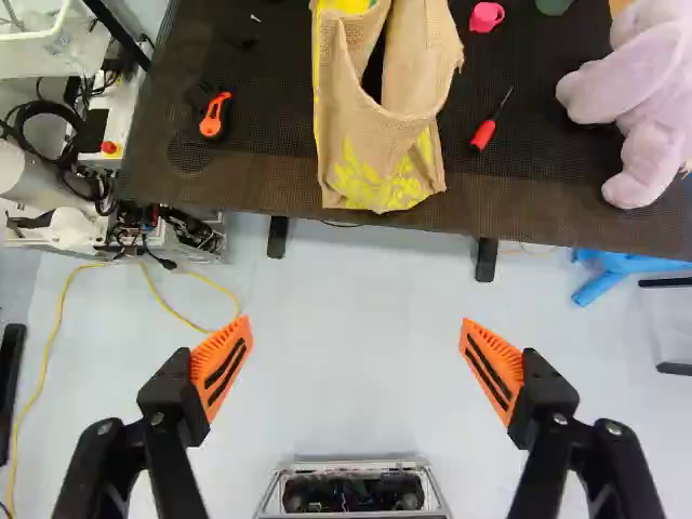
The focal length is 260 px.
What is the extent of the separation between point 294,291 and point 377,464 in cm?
72.6

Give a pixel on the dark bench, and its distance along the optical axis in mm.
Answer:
(249,184), 469 mm

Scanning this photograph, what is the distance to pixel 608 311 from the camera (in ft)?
3.53

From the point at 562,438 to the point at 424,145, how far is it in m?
0.36

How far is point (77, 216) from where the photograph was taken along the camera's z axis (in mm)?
628

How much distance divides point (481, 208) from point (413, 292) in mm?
651

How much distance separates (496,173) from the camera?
1.540 feet

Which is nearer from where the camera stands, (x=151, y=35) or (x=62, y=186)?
(x=62, y=186)

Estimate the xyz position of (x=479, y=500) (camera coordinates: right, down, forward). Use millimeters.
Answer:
(472, 875, 966)

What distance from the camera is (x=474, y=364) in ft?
0.53

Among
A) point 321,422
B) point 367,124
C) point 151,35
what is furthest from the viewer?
point 321,422

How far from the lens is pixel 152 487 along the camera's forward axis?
3.26 inches

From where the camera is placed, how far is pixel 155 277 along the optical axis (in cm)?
107.3

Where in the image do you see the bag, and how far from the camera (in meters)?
(381, 135), 0.188 meters

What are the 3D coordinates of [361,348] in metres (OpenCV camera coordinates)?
(0.025, 0.318, 1.048)

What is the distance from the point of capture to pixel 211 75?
0.50 m

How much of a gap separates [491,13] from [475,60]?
0.09 m

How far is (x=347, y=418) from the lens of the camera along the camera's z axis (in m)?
1.01

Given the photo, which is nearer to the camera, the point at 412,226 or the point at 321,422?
the point at 412,226
